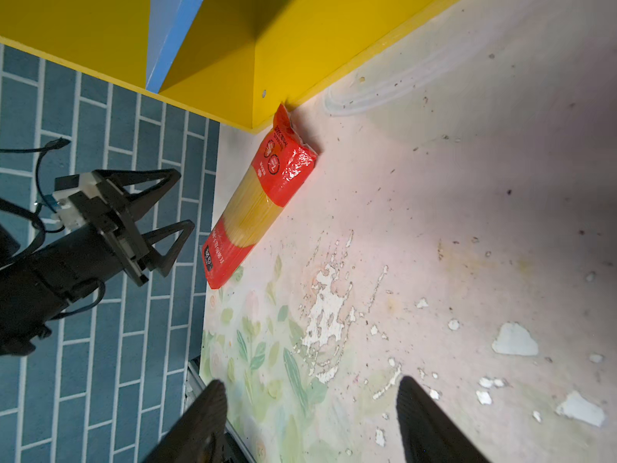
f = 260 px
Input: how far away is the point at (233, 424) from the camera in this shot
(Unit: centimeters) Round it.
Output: Close to 39 centimeters.
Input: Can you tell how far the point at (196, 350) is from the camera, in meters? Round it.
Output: 0.57 meters or so.
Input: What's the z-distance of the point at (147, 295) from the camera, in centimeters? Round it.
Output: I'd say 50 centimeters.
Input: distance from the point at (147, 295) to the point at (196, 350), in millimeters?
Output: roughly 162 millimeters
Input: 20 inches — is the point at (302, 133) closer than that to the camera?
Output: yes
